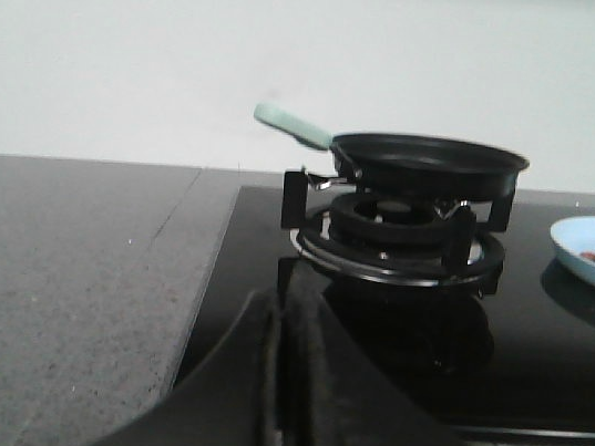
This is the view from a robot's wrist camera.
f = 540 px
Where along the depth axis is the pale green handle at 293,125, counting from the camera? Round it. The depth is 39 centimetres.
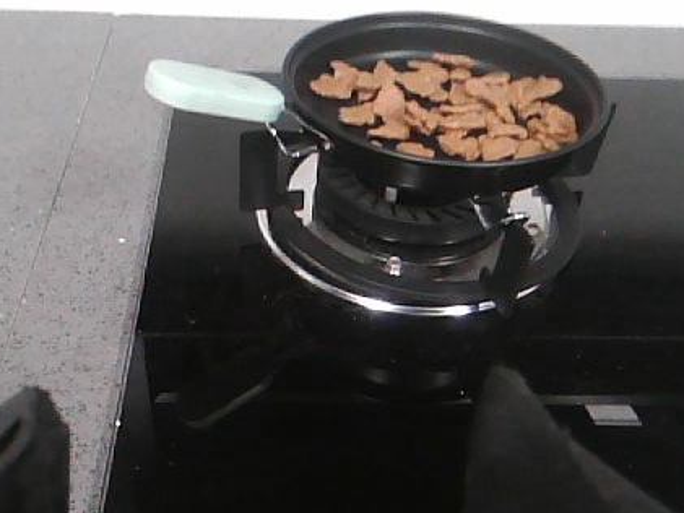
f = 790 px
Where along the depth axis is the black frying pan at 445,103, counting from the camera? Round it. The depth is 43 centimetres.
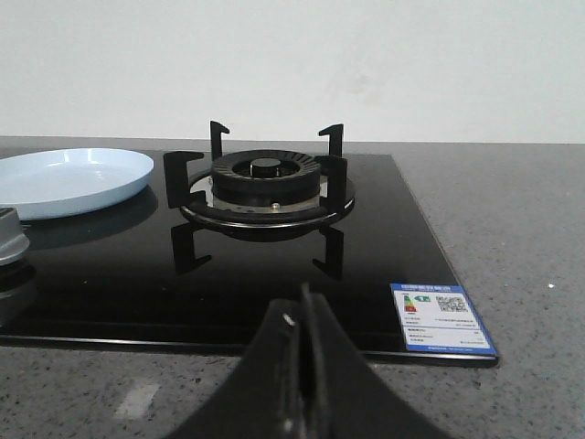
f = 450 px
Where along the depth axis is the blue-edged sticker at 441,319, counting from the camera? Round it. The depth is 26 centimetres.
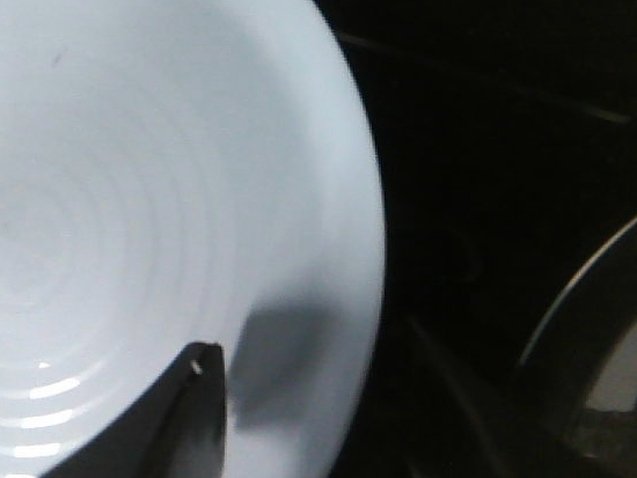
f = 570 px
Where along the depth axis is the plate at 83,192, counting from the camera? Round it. The depth is 14 centimetres.
